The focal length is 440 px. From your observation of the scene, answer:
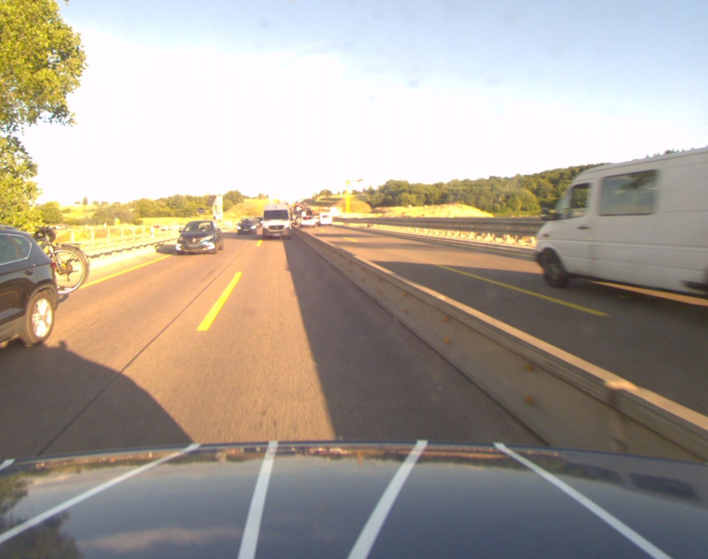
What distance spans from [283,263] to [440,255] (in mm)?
5793

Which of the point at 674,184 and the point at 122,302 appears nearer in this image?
the point at 674,184

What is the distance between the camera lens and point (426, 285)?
1034cm

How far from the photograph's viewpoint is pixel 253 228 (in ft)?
131

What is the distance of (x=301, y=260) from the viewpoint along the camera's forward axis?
15808mm

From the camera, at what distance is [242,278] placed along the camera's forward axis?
39.6ft

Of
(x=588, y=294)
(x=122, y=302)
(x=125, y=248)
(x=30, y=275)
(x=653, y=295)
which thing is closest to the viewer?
(x=30, y=275)

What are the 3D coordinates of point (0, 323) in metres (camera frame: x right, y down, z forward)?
(-4.01, 0.54, 4.44)

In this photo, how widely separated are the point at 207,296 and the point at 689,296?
25.7 ft

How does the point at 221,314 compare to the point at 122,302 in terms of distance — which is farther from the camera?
the point at 122,302

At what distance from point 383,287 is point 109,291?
6.94 meters

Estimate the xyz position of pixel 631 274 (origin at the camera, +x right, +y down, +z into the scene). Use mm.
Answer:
(3981, -146, 7471)

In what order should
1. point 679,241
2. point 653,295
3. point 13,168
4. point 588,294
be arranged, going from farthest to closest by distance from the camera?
1. point 13,168
2. point 588,294
3. point 653,295
4. point 679,241

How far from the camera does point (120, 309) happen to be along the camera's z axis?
797cm

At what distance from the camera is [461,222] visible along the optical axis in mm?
25119

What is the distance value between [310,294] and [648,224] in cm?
564

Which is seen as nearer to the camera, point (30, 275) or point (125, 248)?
point (30, 275)

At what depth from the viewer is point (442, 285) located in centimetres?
1037

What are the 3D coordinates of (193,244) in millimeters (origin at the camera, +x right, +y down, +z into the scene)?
(-7122, -1481, 18273)

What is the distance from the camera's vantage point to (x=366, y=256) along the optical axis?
1688cm

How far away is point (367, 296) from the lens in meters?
8.43

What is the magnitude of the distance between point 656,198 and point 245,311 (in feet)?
21.1

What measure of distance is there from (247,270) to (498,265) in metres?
7.47
